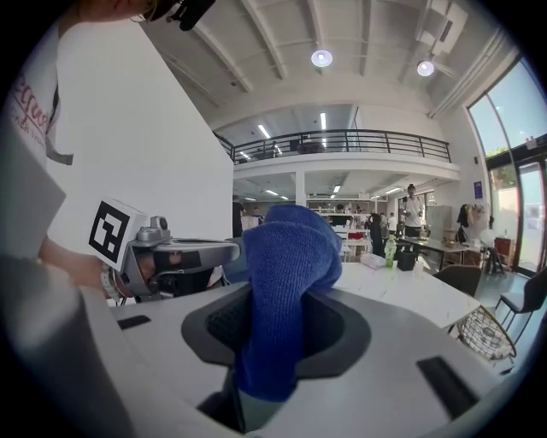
Which sits in front relative to the camera, the surface at x=270, y=124 or the surface at x=306, y=141?

The surface at x=306, y=141

Can you tell how far the surface at x=385, y=269 is from the camera?

Roughly 65 cm

At what distance from the camera does the surface at x=364, y=241 appear?

Roughly 323 cm

Quick one: depth of the surface at x=191, y=189?

Roughly 134 cm

So how far is the surface at x=361, y=224 from the surface at x=191, y=189?

Roughly 395 cm

Measure the surface at x=388, y=157 to the surface at x=385, y=269, straight line.

Roughly 351 cm

